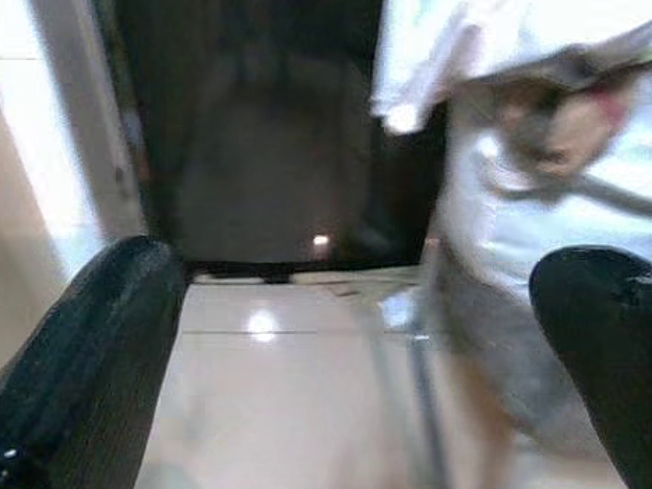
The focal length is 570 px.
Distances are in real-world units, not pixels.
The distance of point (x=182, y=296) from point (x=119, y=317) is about 3.2cm.
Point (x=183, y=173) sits 94.6cm from the camera.
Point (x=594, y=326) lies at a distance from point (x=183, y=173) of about 91.5cm.
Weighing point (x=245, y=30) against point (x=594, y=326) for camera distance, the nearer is point (x=594, y=326).
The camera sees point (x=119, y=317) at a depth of 7.1cm.
